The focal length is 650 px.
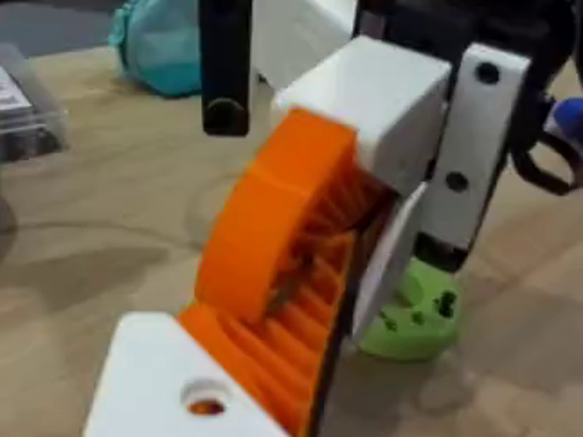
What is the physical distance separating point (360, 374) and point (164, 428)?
10.44 inches

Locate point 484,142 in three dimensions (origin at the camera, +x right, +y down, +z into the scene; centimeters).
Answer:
(6.4, -2.5, 21.7)

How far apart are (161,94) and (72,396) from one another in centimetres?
32.3

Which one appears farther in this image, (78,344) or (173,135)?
(173,135)

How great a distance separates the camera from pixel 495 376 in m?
0.37

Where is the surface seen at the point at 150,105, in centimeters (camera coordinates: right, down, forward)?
(-12.0, -9.6, 55.8)

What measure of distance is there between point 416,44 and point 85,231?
270 millimetres

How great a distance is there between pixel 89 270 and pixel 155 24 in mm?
242

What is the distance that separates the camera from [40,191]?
0.44 metres

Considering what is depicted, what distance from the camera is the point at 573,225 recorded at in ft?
1.66

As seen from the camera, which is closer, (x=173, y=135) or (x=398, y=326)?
(x=398, y=326)

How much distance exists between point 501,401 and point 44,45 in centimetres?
102.0

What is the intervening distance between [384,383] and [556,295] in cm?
15.6

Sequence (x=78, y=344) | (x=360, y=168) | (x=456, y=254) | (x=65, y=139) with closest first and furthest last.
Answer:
1. (x=360, y=168)
2. (x=456, y=254)
3. (x=78, y=344)
4. (x=65, y=139)

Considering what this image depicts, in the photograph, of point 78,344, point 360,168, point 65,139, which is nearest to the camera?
point 360,168

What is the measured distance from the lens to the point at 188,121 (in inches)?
21.43

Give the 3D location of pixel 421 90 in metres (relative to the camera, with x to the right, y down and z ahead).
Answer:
(0.038, -0.037, 0.191)

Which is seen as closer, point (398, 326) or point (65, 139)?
point (398, 326)

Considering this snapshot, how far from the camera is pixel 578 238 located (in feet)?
1.61

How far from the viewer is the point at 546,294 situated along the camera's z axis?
1.420 ft

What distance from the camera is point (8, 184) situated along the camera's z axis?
442mm

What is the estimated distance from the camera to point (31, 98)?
0.46 metres

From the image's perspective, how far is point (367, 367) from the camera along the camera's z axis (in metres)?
0.36
